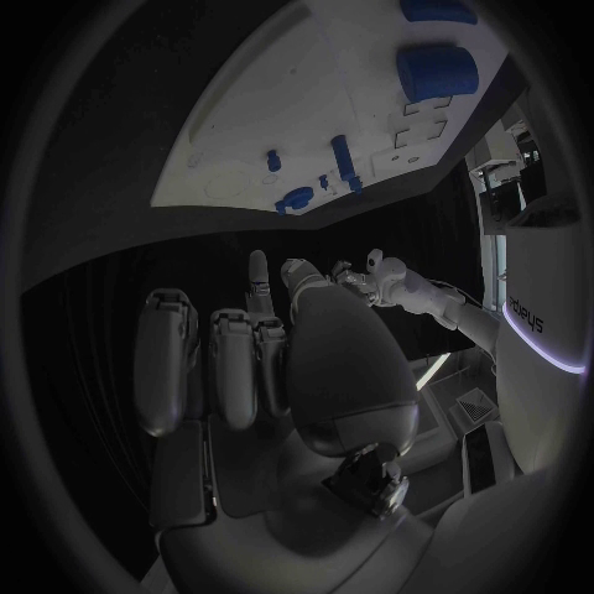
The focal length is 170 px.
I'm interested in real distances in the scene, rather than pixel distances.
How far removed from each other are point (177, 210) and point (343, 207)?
1.680 feet

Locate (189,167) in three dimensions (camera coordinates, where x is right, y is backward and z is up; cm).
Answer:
(-10.3, -12.8, 10.3)

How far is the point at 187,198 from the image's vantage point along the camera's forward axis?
0.17 m

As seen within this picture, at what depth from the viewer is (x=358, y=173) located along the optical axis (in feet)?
0.87

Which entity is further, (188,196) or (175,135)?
(188,196)

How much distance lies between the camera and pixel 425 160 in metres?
0.23

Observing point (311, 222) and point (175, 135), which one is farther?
point (311, 222)

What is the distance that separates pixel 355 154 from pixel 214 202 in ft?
0.72

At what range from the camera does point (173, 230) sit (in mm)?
247

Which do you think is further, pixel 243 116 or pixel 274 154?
pixel 274 154

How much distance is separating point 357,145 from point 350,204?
375 millimetres

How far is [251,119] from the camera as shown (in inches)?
3.65

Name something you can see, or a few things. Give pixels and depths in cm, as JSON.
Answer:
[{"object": "board", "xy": [248, 137], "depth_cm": 11.0}]

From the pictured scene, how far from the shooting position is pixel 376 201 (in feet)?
1.81

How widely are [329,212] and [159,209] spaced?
1.690 ft

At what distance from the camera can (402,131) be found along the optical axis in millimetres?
125

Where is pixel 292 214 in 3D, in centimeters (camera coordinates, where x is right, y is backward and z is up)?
(0.0, -45.2, 18.6)

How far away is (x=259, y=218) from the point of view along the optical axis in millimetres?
386
